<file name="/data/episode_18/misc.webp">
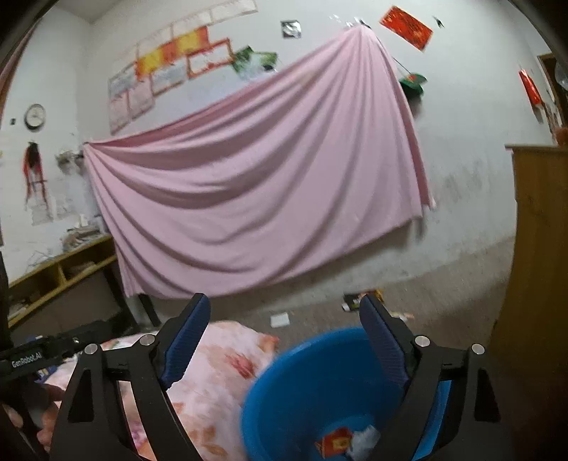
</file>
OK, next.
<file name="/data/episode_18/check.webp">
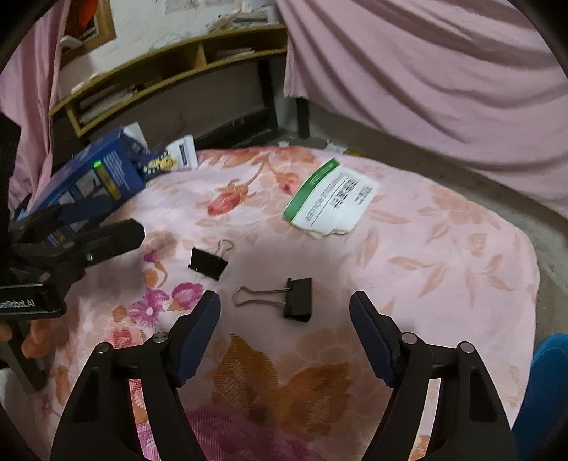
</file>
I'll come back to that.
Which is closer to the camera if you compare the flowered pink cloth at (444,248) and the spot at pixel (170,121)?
Between the flowered pink cloth at (444,248) and the spot at pixel (170,121), the one closer to the camera is the flowered pink cloth at (444,248).
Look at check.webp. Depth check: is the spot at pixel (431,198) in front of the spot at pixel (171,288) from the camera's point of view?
No.
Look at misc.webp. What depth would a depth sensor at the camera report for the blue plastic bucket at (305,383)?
Judging by eye, the blue plastic bucket at (305,383) is 31.3 centimeters from the camera.
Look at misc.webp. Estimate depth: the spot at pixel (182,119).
In camera coordinates, the spot at pixel (182,119) has a depth of 93.6 centimeters.
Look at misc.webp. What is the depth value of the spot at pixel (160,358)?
The camera sees the spot at pixel (160,358) at a depth of 6.2 centimeters.
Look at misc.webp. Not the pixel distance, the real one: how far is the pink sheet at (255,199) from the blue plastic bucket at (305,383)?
The straight-line distance between the pink sheet at (255,199) and the blue plastic bucket at (305,383) is 85.7 centimeters.
